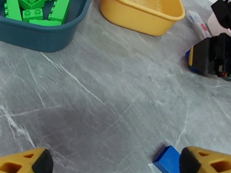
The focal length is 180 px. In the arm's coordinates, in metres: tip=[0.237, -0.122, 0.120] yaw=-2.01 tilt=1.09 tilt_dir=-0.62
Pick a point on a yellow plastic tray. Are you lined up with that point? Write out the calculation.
Yellow plastic tray: pixel (135, 17)
Spot straight below the gripper: (85, 164)
Offset right in the picture ≈ 0.056 m
Offset up in the picture ≈ 0.223 m
Picture right, in the arm's axes = (cos(yaw), sin(yaw)) = (cos(-2.01), sin(-2.01)) = (-0.425, -0.905)
Picture up, in the arm's axes = (-sin(yaw), cos(yaw)) = (0.905, -0.425)
Move = offset right * picture right + offset up * picture up = 0.056 * (-0.425, -0.905) + 0.223 * (0.905, -0.425) = (0.178, -0.145) m
Goal = tip + move = (0.237, -0.122) + (0.178, -0.145) = (0.415, -0.267) m
Distance to move = sqrt(0.178^2 + (-0.145)^2) = 0.230 m
Lined up (within 0.02 m)? 0.230 >= 0.02, so no
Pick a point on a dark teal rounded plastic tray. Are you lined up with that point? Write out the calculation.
Dark teal rounded plastic tray: pixel (37, 38)
Spot straight below the gripper: (85, 164)
Offset right in the picture ≈ -0.080 m
Offset up in the picture ≈ 0.133 m
Picture right, in the arm's axes = (cos(yaw), sin(yaw)) = (cos(-2.01), sin(-2.01)) = (-0.425, -0.905)
Picture up, in the arm's axes = (-sin(yaw), cos(yaw)) = (0.905, -0.425)
Move = offset right * picture right + offset up * picture up = -0.080 * (-0.425, -0.905) + 0.133 * (0.905, -0.425) = (0.154, 0.016) m
Goal = tip + move = (0.237, -0.122) + (0.154, 0.016) = (0.391, -0.106) m
Distance to move = sqrt(0.154^2 + 0.016^2) = 0.155 m
Lined up (within 0.02 m)? 0.155 >= 0.02, so no
